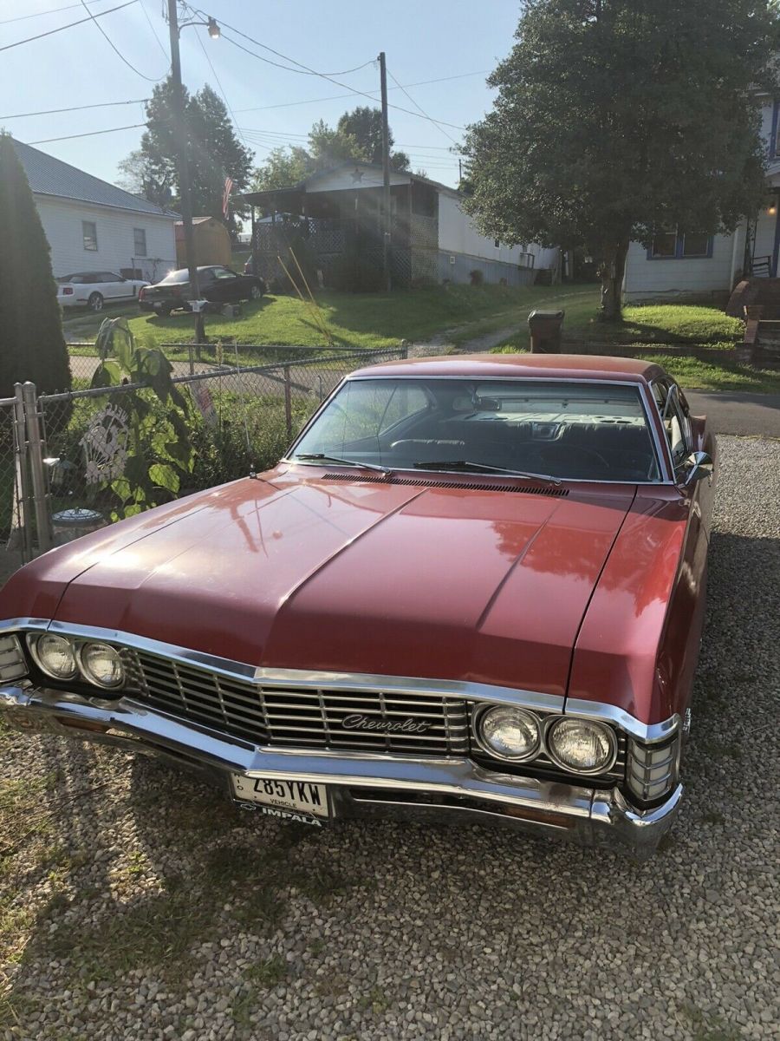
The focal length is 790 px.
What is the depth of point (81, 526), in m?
4.887
